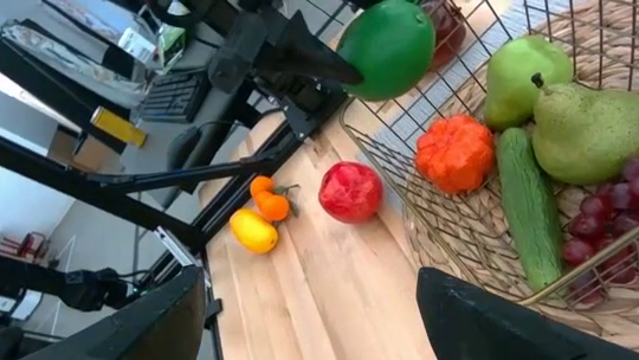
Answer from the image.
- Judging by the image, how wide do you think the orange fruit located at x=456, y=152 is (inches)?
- 3.1 in
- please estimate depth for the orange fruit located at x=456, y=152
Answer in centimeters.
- 37.7 cm
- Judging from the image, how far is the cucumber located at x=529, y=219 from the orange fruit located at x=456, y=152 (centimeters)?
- 9.5 cm
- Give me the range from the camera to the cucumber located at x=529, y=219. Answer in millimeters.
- 320 mm
